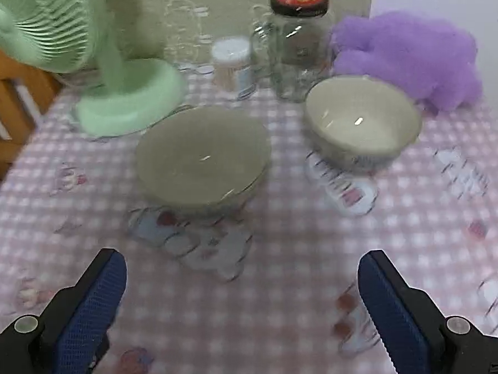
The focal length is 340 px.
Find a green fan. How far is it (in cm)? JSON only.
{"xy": [44, 10], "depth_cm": 25.8}
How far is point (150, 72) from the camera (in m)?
0.496
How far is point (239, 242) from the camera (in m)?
0.322
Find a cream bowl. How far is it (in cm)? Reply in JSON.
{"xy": [362, 121], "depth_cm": 37.5}
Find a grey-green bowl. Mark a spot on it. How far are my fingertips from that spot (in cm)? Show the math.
Where the fingertips would meet: at (243, 257), depth ~ 12.9 cm
Grey-green bowl: at (204, 160), depth ~ 35.3 cm
Ahead = object depth - fingertip depth = 35.3 - 12.9 = 22.4 cm
Right of the fingertips ~ -3.9 cm
Down from the fingertips ~ -3.9 cm
Total distance = sqrt(ahead**2 + right**2 + down**2) = sqrt(22.4**2 + (-3.9)**2 + (-3.9)**2) = 23.1 cm
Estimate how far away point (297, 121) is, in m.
0.430
